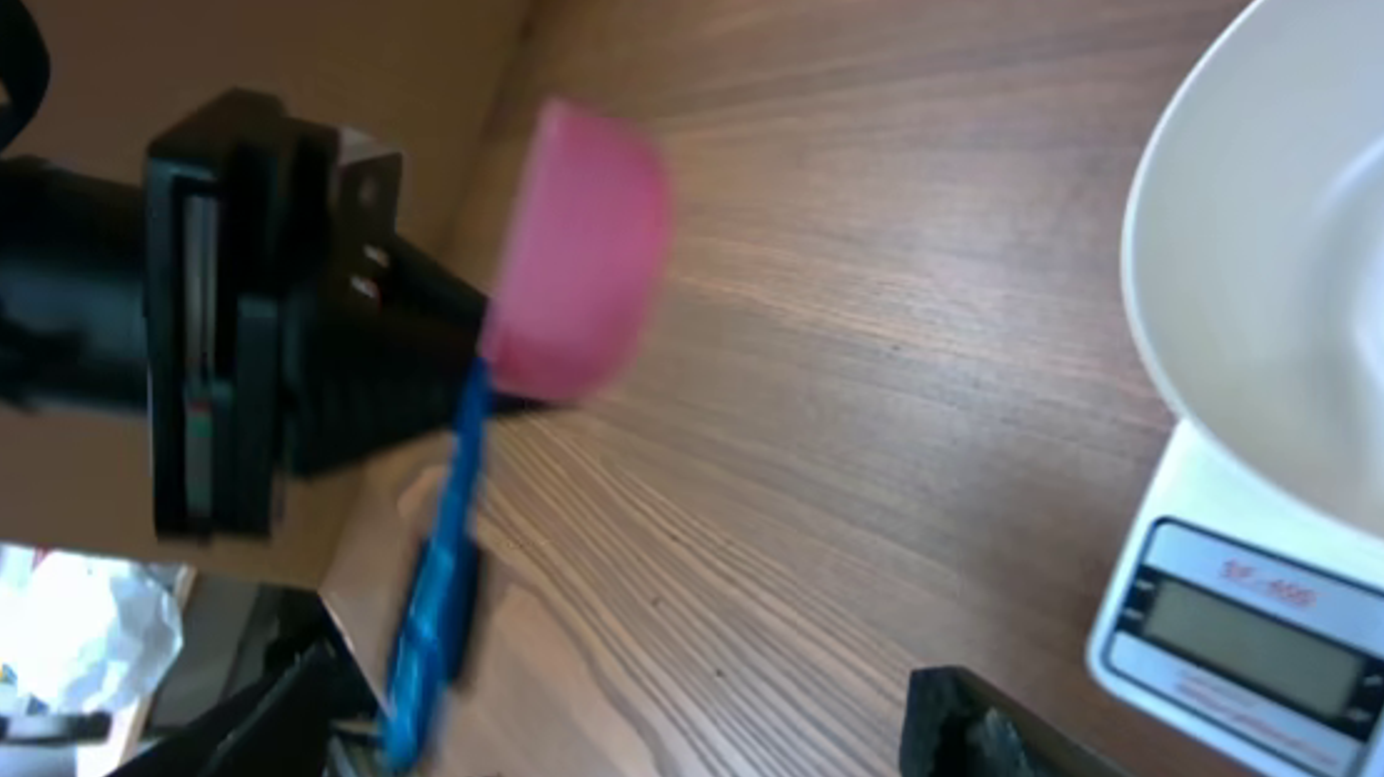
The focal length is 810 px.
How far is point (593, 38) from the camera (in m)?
0.705
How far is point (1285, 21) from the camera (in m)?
0.205
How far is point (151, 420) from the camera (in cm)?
18.0
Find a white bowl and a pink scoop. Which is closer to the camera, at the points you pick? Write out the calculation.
White bowl: at (1277, 256), depth ≈ 23.2 cm
Pink scoop: at (590, 228), depth ≈ 18.1 cm
Compare the depths: 18.1 < 23.2
Answer: pink scoop
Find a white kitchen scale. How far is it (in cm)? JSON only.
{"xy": [1262, 643], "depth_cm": 23.8}
